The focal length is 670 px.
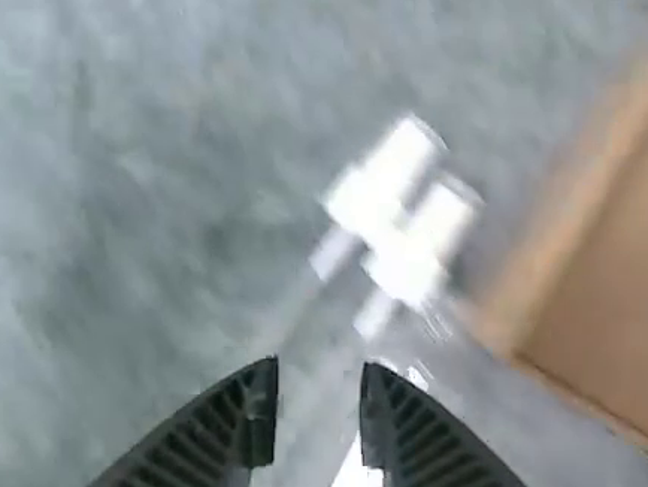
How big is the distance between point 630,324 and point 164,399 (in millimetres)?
166

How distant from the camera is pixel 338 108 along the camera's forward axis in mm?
234

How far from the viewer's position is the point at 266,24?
0.773 feet

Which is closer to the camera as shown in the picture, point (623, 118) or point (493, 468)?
point (493, 468)

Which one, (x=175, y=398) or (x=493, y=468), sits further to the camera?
(x=175, y=398)

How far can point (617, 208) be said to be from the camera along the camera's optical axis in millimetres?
231

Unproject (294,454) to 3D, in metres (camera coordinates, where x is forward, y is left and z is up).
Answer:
(0.235, 0.010, -0.075)

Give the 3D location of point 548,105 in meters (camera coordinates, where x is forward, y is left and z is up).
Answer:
(0.228, -0.076, 0.047)

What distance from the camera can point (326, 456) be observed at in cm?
23.5

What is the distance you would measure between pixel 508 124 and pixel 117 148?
13.5cm

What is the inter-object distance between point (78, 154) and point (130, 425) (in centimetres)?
9.7

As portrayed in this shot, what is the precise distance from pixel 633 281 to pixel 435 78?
9.9cm

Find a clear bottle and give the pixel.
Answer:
[353,483]

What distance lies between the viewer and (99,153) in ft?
0.79

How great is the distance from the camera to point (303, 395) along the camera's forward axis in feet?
0.77

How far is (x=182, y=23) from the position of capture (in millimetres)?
238

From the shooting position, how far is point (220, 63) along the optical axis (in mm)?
237
